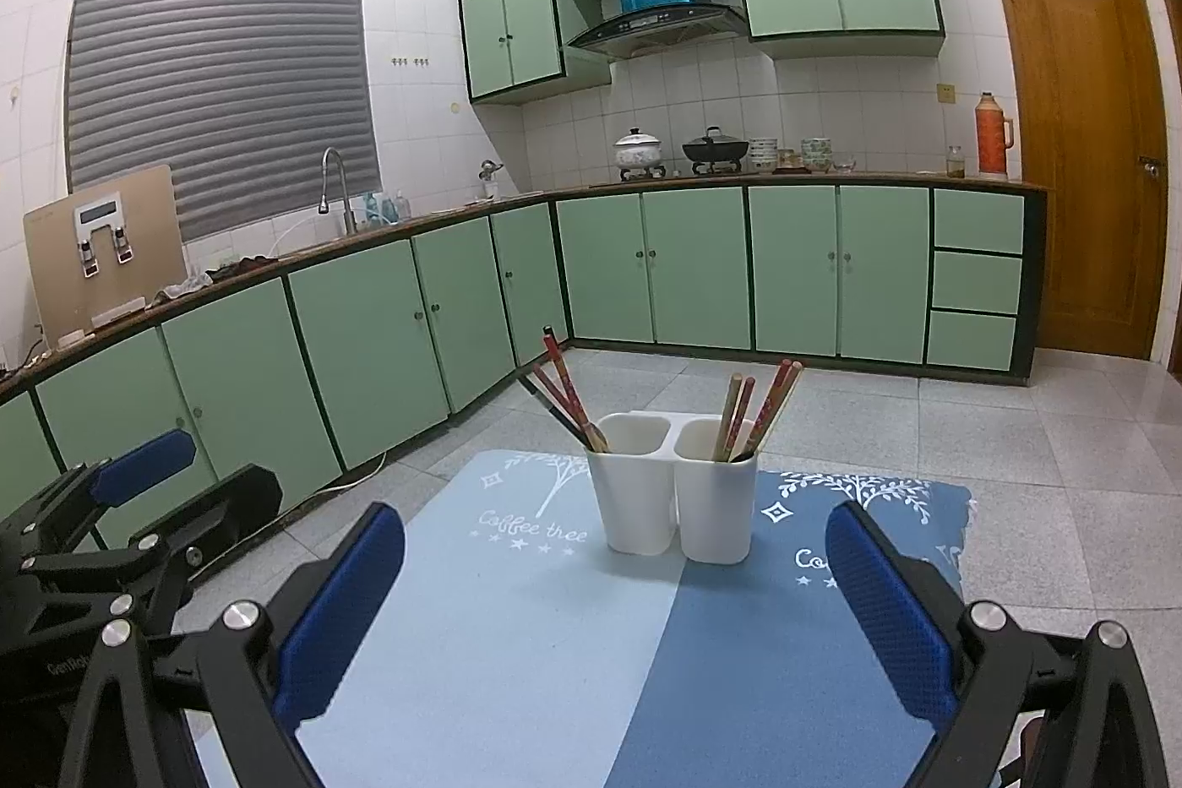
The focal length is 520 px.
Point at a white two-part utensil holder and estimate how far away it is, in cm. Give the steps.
Position in the image: (658, 477)
Edges: (592, 477), (753, 493)
Size in pixels = sqrt((753 - 592)^2 + (493 - 477)^2) = 162 px
Actual size ≈ 14.1 cm
Depth = focal length * actual size / size in pixels = 520 * 14.1 / 162 = 45.3 cm
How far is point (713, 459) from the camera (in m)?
0.406
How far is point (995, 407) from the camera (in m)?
1.513
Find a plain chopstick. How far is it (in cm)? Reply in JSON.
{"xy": [724, 427], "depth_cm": 37.1}
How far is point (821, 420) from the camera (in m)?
1.660
